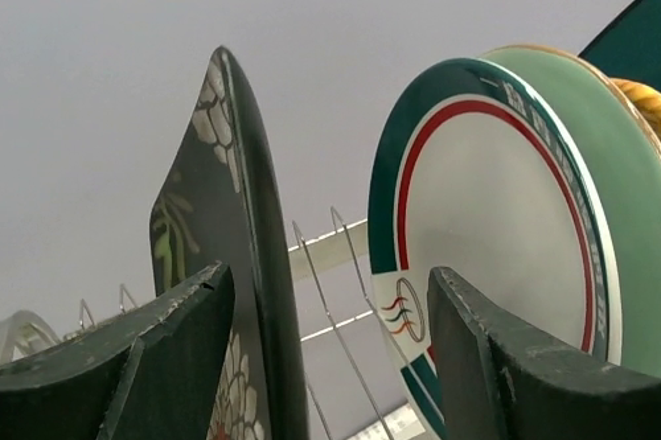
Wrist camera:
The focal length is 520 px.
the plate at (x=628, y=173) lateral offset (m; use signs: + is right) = +0.10
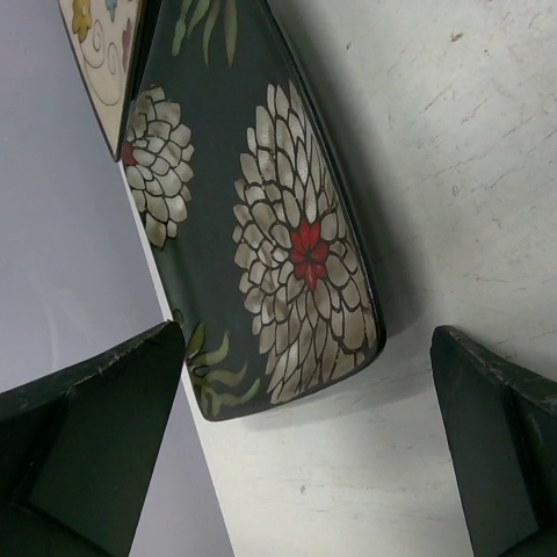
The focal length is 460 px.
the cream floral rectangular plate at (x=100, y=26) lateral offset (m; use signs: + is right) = -0.18
